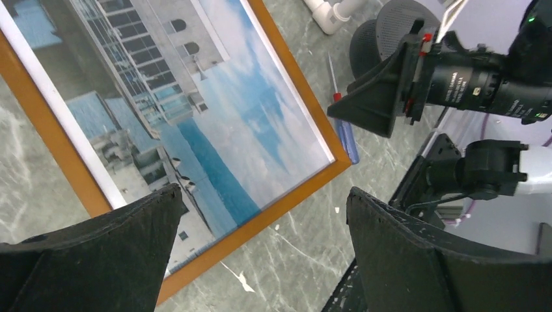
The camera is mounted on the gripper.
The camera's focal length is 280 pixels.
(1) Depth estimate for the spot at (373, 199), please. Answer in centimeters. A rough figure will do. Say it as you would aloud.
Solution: Twelve centimetres
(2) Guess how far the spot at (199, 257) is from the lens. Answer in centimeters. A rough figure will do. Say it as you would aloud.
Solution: Thirty-four centimetres
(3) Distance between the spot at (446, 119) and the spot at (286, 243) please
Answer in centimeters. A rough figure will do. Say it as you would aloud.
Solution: Forty-five centimetres
